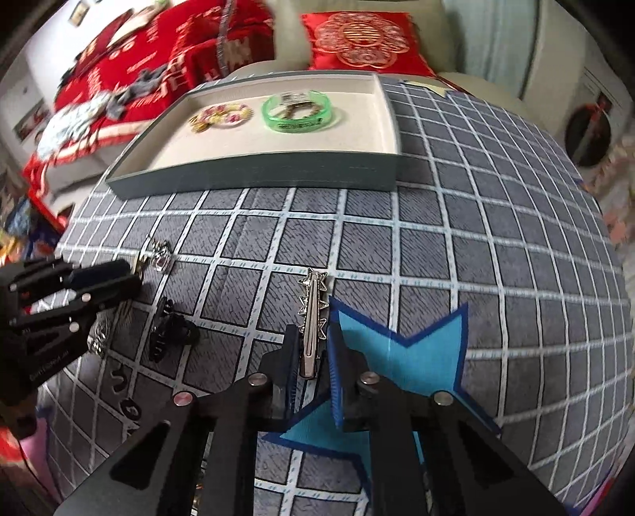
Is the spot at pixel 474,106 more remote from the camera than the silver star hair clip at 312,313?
Yes.

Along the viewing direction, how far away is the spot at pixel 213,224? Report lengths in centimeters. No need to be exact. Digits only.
17

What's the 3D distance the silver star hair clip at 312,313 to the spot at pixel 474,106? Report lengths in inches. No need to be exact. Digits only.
16

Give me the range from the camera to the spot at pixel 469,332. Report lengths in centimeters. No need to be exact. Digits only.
12

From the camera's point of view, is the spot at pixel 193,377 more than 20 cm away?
No.

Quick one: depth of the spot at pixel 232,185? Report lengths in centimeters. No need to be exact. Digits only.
19

